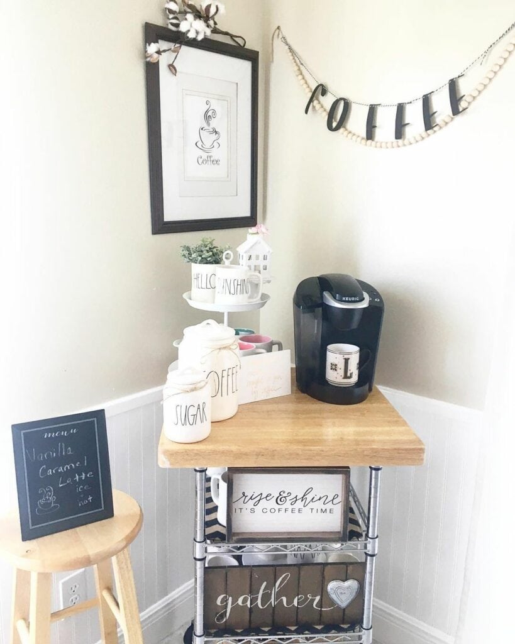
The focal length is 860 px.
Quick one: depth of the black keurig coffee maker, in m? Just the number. 2.16
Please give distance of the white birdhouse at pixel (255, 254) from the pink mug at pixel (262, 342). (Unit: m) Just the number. 0.23
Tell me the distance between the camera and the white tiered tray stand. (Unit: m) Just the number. 2.16
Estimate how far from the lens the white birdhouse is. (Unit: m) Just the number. 2.27
